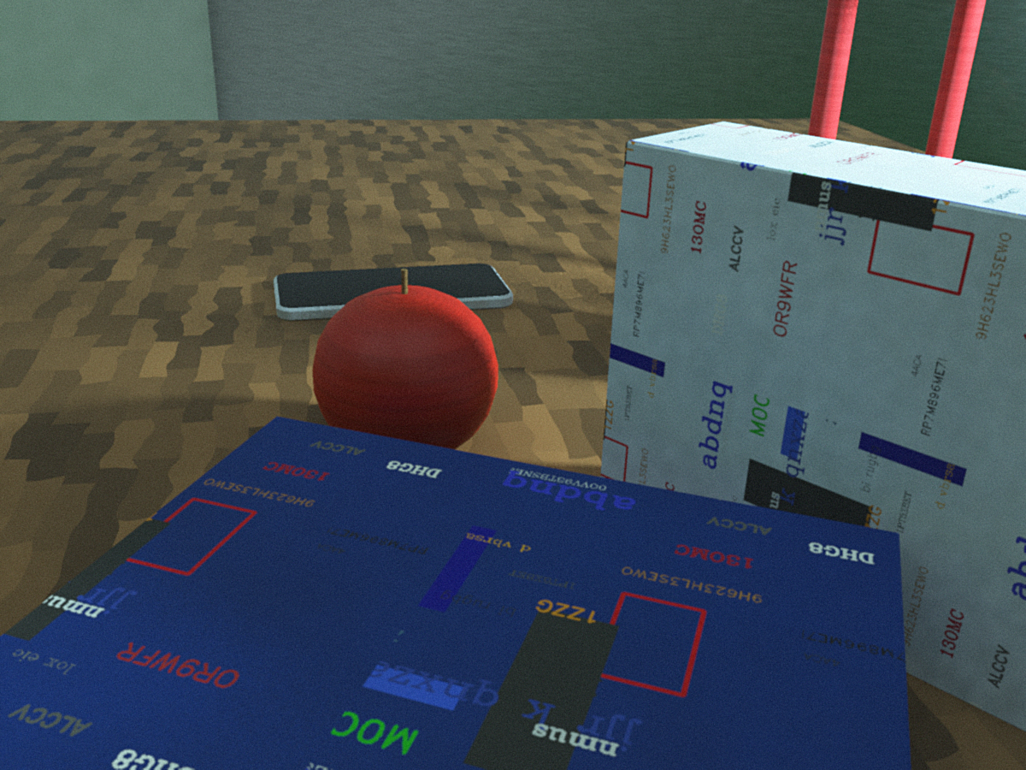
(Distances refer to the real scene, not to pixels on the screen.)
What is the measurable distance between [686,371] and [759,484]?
0.04 m

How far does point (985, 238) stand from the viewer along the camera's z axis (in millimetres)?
255

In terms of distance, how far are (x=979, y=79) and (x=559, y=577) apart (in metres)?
2.59

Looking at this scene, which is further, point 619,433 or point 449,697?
point 619,433

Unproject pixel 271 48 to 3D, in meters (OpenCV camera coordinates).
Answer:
(-0.887, -1.235, 3.600)

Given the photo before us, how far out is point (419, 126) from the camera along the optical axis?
1.15 metres

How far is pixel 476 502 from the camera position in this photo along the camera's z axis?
0.29m

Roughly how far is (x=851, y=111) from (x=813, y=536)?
102.19 inches

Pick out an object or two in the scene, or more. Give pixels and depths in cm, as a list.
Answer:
- phone (348,284): 60.8 cm

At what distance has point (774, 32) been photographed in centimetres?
265.5

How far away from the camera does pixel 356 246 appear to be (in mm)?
708

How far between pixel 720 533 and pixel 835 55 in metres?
0.38

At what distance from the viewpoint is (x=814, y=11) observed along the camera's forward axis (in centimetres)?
258.4

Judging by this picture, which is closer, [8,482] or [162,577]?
[162,577]

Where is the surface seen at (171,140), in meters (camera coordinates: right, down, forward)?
(-0.360, -0.257, 1.033)

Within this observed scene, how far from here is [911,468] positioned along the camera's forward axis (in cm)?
28.8

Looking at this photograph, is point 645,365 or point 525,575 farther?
point 645,365

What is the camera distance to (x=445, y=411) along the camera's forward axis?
1.278 feet
